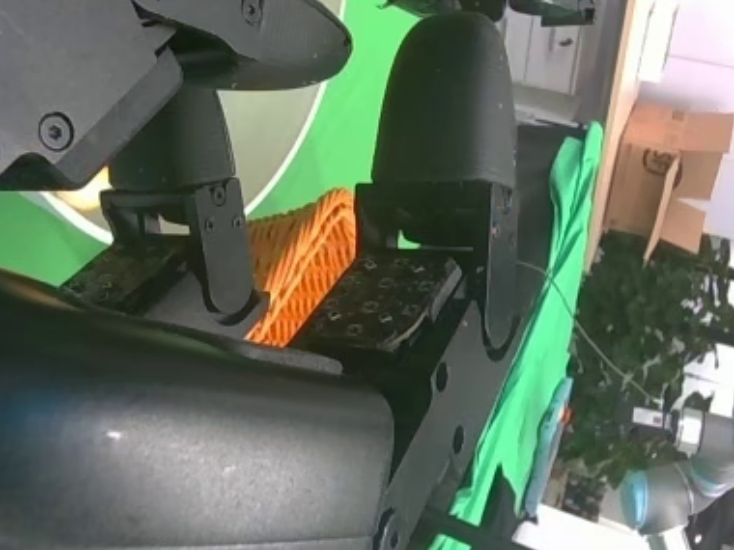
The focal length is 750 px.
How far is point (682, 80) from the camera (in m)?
2.322
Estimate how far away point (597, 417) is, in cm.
399.3
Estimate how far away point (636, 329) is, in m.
4.327
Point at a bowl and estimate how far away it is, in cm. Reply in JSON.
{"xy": [267, 126], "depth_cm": 36.2}
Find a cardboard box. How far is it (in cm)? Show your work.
Pixel: (671, 151)
Edge pixels: (655, 245), (681, 111)
Span in the image = √((681 - 655)² + (245 - 111)²) = 136 px
Actual span ≈ 42.7 cm
Distance from the camera = focal length · actual span / span in the image = 750 · 42.7 / 136 = 235.5 cm
